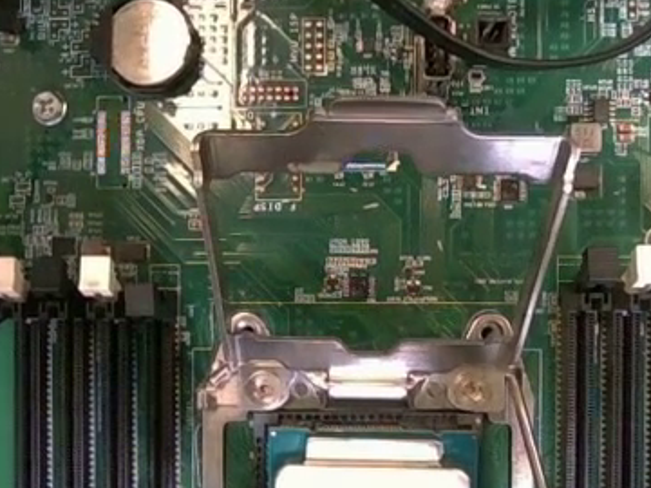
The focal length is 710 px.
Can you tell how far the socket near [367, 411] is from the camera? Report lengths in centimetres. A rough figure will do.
Roughly 16 cm.
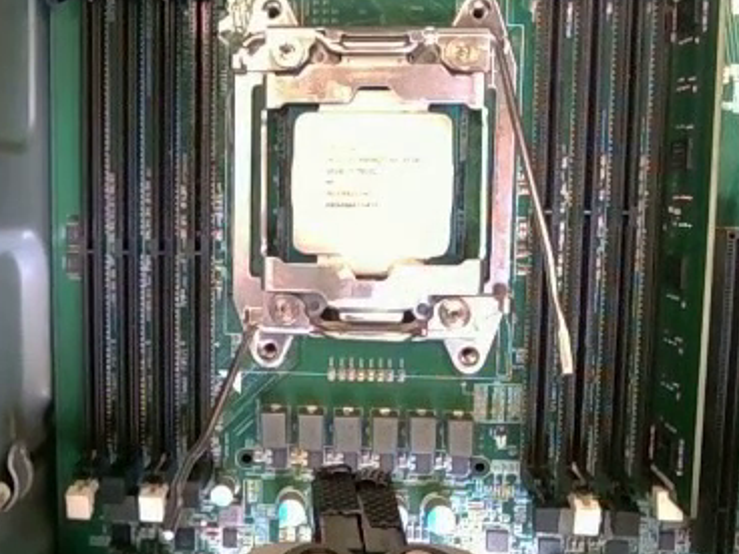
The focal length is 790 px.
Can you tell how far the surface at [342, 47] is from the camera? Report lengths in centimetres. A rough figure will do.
Roughly 21 cm.
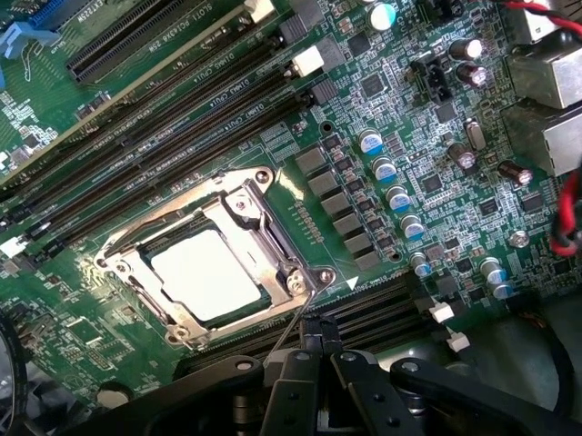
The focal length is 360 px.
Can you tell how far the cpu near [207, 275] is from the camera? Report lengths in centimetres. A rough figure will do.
Roughly 16 cm.
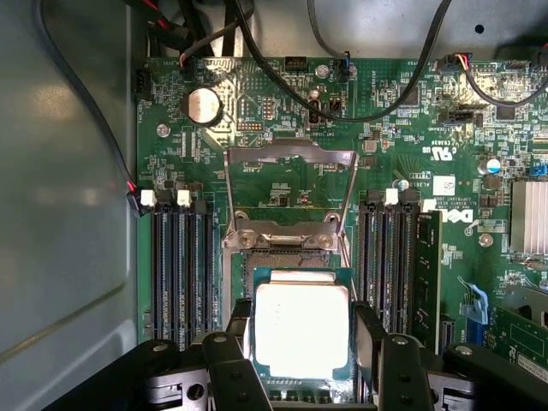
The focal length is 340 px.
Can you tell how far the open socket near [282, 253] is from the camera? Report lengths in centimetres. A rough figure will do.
Roughly 20 cm.
